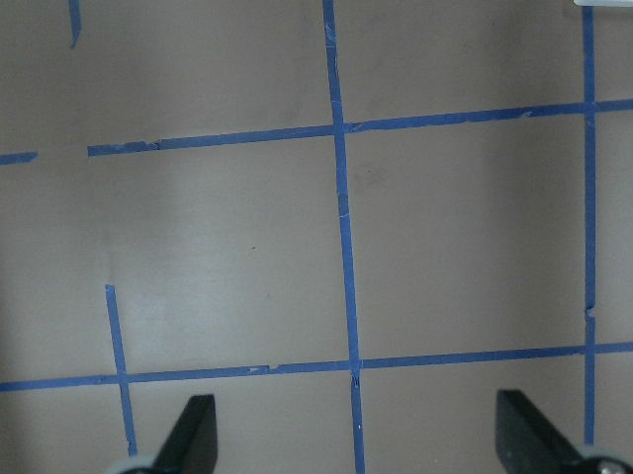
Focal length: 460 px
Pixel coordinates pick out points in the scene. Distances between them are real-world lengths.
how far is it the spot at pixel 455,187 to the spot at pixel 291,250 About 17.4 cm apart.
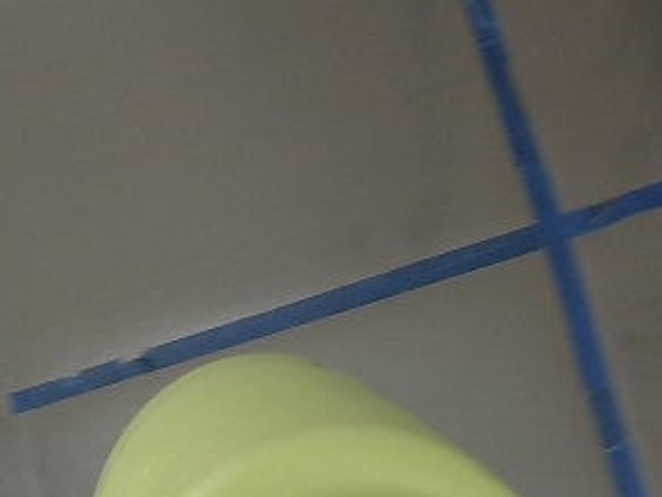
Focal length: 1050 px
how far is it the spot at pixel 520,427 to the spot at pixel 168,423 About 27.4 cm apart.
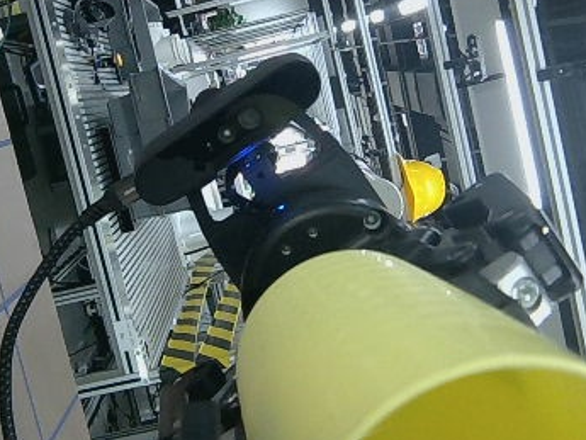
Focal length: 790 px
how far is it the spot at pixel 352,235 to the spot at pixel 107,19 About 212.7 cm apart.
